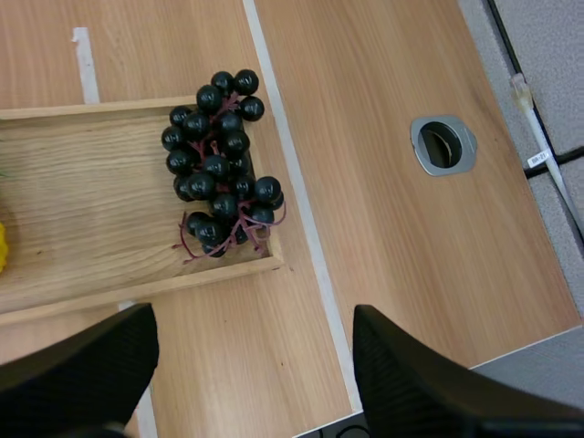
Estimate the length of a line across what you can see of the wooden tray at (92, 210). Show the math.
Physical size ≈ 15.9 cm
Opposite edges: (105, 104), (142, 297)
Apparent size = √((142 − 105)² + (297 − 104)²) = 197 px
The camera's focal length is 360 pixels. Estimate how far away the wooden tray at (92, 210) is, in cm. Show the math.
Depth = focal length × physical size / apparent size = 360 × 15.9 / 197 = 29.1 cm
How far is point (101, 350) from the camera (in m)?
0.086
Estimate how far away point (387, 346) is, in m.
0.084
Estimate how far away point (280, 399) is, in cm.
29.0
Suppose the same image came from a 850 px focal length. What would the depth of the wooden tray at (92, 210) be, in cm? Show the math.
Depth = focal length × physical size / apparent size = 850 × 15.9 / 197 = 68.6 cm
